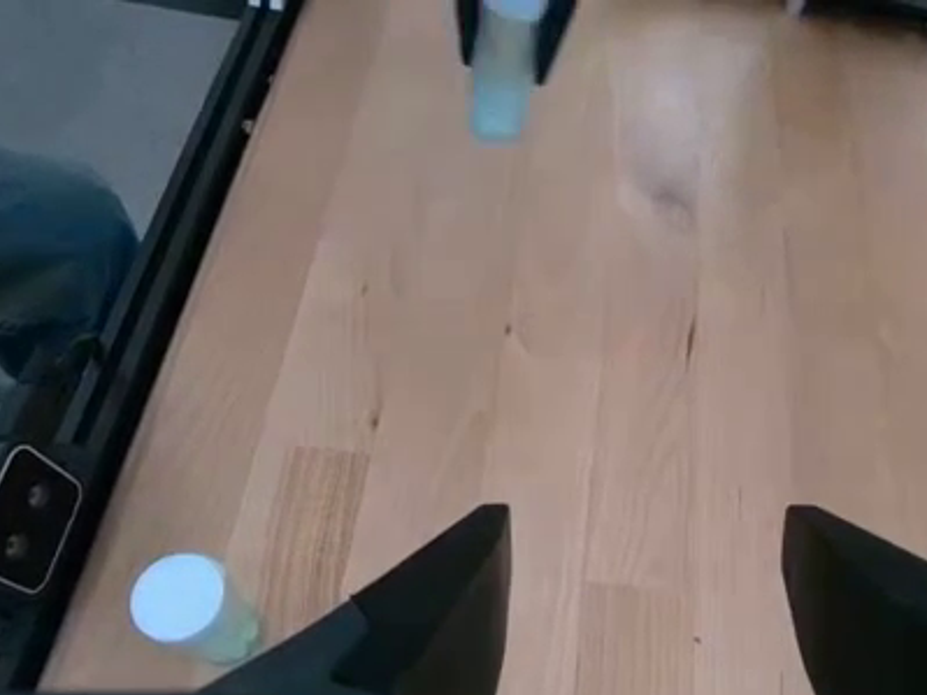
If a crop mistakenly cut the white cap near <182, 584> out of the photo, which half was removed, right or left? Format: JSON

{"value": "left"}

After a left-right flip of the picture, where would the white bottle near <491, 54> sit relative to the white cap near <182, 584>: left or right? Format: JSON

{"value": "left"}

